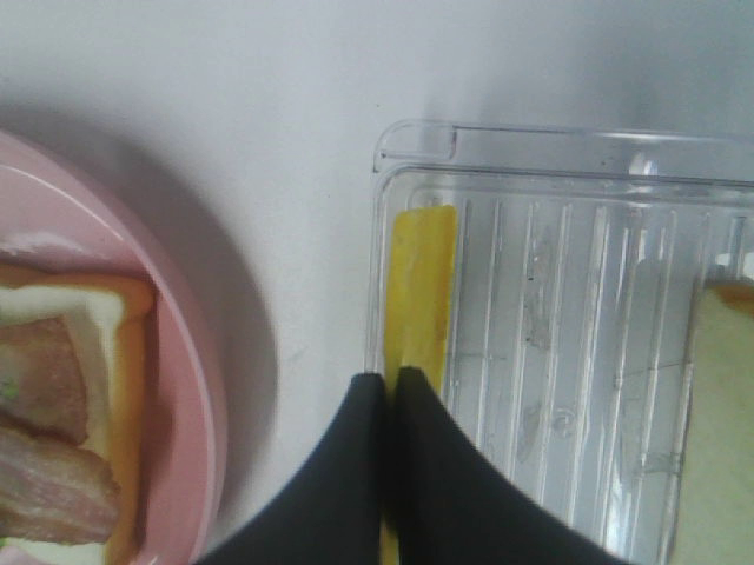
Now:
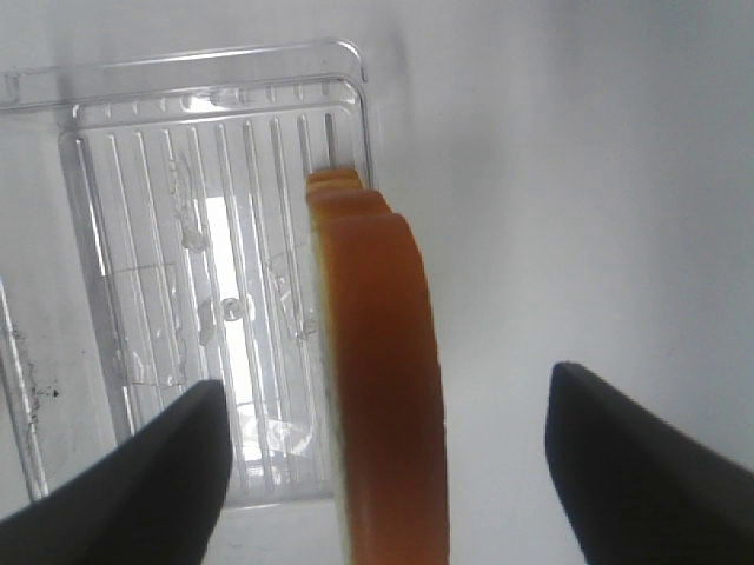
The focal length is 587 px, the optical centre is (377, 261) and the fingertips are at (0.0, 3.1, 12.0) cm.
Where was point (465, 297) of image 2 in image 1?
out of view
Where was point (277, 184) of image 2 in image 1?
[656, 289]
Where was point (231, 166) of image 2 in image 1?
[603, 259]
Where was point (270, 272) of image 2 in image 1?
[619, 390]
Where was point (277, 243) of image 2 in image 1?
[637, 358]
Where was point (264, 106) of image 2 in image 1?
[663, 196]
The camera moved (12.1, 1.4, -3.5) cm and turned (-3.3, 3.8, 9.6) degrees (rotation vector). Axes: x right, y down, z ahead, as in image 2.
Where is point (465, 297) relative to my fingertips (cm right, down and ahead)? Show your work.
Same point in image 1: out of view, so can't triangulate
Depth by eye ~ 25.1 cm
Right of the camera = (x - centre x) * depth / focal length = (465 - 377) * 25.1 / 587 = 3.8 cm
Down from the camera = (y - centre y) * depth / focal length = (297 - 261) * 25.1 / 587 = 1.5 cm
From the fingertips = (right, down, depth) - fingertips = (3.8, 1.5, 25.1) - (0.0, 3.1, 12.0) = (3.8, -1.6, 13.1) cm
Between the fingers? no
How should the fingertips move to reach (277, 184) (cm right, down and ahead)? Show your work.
Same point in image 1: (656, 289)
Lens distortion: small
With the camera's turn undone = (656, 289) rotated by (3.3, -3.8, -9.6) degrees = (608, 213)
Shift in x = 608 - 277 = 331 px
Pixels from centre = 608 - 377 = 231 px
Depth = (focal length * move right - pixels from centre * move ahead) / shift = (587 * 12.1 - 231 * (-3.5)) / 331 = (7102.7 - (-808.5)) / 331 = 7911.2 / 331 = 23.9 cm
Right of the camera = (x - centre x) * depth / focal length = (277 - 377) * 23.9 / 587 = -4.1 cm
Down from the camera = (y - centre y) * depth / focal length = (184 - 261) * 23.9 / 587 = -3.1 cm
From the fingertips = (right, down, depth) - fingertips = (-4.1, -3.1, 23.9) - (0.0, 3.1, 12.0) = (-4.1, -6.2, 11.9) cm
Between the fingers? no
